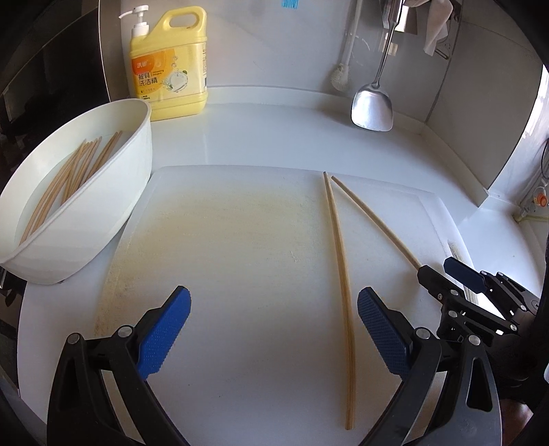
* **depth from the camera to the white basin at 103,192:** 12.1 centimetres
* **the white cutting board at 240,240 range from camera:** 16.6 centimetres
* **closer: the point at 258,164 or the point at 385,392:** the point at 385,392
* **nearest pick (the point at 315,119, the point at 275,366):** the point at 275,366
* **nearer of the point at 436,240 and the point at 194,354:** the point at 194,354
